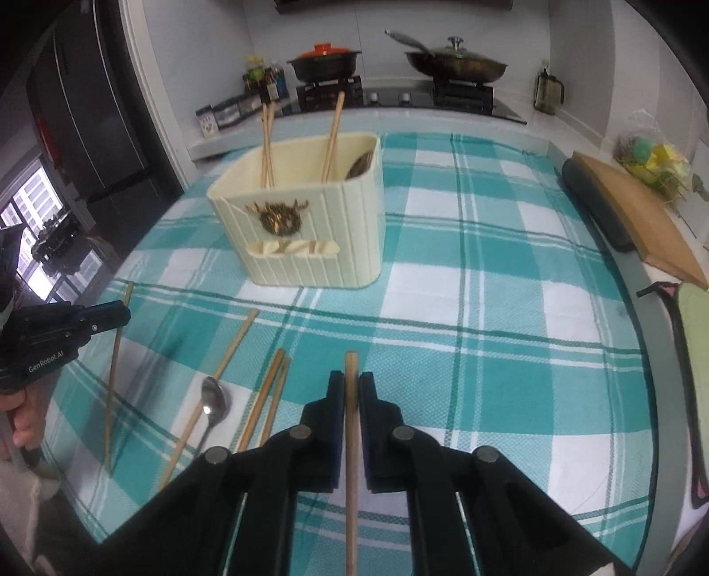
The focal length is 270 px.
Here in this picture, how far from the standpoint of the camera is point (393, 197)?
385mm

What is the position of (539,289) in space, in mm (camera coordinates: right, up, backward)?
(214, 18, -252)

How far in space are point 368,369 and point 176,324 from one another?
243 millimetres

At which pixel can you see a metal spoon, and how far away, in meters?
(215, 399), 0.209 meters

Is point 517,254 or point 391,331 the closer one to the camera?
point 391,331

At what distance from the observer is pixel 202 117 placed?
2.002 feet

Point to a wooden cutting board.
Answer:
[638, 217]

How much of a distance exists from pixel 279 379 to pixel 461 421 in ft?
0.525

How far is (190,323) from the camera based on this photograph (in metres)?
0.289

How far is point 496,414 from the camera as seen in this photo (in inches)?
7.43

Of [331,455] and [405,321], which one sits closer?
[331,455]

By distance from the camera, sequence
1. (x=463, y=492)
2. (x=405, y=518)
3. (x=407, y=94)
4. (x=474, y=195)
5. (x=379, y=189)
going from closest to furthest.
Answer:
(x=463, y=492)
(x=405, y=518)
(x=379, y=189)
(x=474, y=195)
(x=407, y=94)

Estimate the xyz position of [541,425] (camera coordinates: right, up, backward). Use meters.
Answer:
(0.163, -0.101, -0.173)

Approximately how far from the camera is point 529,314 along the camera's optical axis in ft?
0.779

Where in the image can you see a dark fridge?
(89, 111)

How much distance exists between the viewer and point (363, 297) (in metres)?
0.280

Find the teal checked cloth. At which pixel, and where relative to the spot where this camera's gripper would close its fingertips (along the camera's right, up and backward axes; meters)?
(510, 266), offset (0.187, 0.083, -0.148)

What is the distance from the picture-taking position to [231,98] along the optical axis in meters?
0.671

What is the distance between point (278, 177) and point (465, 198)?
27.1 cm

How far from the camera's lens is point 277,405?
220 millimetres

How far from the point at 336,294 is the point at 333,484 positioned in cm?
23.4

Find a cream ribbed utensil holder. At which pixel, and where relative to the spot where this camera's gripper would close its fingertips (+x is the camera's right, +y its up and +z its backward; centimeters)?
(306, 222), offset (-3.8, 10.8, -9.2)
